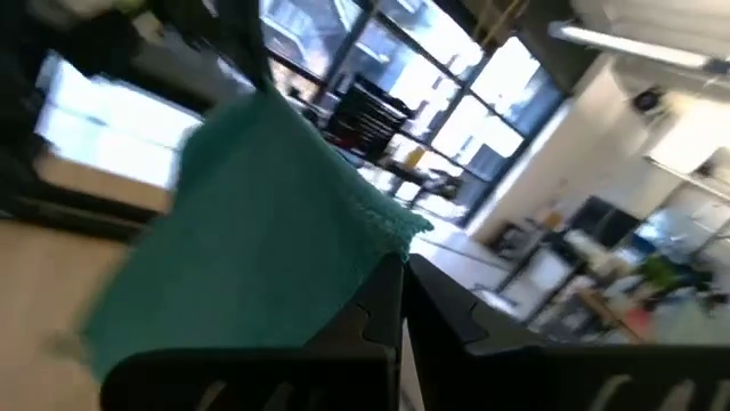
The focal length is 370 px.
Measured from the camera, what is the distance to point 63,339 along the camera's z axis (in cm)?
36.7

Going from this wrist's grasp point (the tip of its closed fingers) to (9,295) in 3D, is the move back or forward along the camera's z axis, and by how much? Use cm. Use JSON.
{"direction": "forward", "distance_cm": 26.3}

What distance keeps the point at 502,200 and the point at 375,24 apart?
2.301m

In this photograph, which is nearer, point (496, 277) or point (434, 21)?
point (434, 21)

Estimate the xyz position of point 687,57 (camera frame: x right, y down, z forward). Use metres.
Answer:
(2.489, -1.166, 2.862)

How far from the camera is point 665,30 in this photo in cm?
278.8

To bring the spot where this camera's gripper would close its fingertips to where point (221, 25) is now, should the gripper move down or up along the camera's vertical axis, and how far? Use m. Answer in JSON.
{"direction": "up", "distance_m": 0.153}

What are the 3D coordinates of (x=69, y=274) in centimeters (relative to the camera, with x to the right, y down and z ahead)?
(-34.7, 7.8, 42.8)

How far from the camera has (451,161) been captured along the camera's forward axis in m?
3.800

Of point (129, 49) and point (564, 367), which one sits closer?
point (564, 367)

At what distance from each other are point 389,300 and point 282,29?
9.845 ft

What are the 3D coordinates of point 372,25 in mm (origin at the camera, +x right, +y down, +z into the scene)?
(40, -1419, 2890)

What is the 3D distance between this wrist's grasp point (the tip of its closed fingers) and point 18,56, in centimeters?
51.3

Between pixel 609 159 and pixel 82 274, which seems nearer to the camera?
pixel 82 274

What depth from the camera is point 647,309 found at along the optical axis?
242.6 centimetres

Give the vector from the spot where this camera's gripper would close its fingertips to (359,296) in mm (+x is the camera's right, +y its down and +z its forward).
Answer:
(-12, 0, -32)

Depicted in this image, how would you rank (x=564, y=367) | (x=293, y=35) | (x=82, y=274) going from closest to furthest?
(x=564, y=367)
(x=82, y=274)
(x=293, y=35)

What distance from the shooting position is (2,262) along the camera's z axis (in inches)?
15.57

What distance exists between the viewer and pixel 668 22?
2700 mm

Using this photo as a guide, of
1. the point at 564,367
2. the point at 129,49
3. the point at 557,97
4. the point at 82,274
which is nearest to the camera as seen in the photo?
the point at 564,367

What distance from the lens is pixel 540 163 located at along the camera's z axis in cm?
401.0

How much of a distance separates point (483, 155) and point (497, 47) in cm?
105.9

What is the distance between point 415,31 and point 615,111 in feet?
8.251

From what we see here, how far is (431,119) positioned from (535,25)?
1.231 m

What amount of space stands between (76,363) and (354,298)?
16.32 inches

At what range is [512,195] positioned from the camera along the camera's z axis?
13.435 ft

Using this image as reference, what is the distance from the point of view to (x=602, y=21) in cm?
304.2
